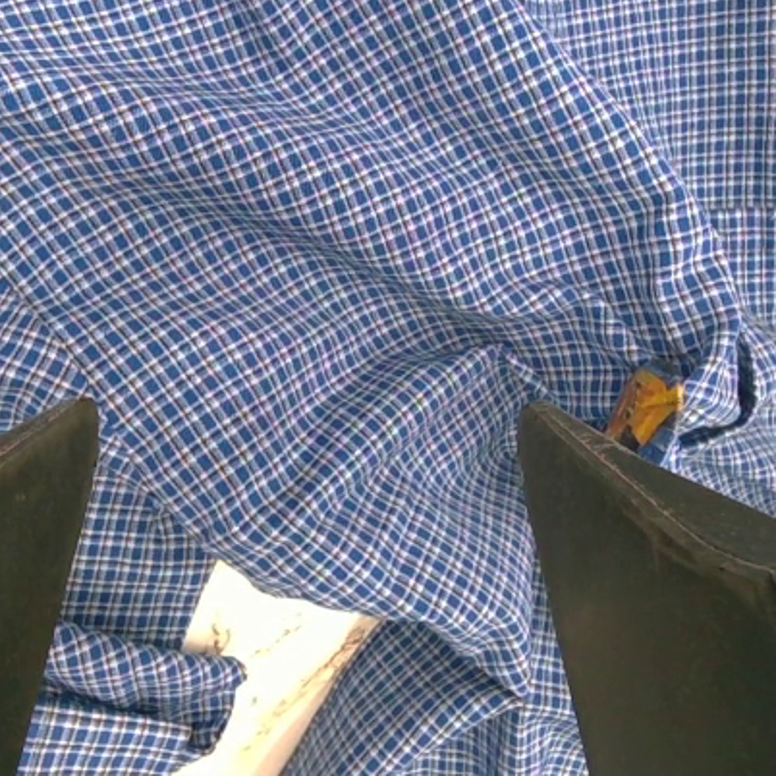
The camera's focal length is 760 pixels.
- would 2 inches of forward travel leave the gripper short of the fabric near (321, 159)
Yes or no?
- Yes
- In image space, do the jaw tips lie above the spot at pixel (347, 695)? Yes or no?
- Yes
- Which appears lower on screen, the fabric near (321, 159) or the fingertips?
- The fingertips
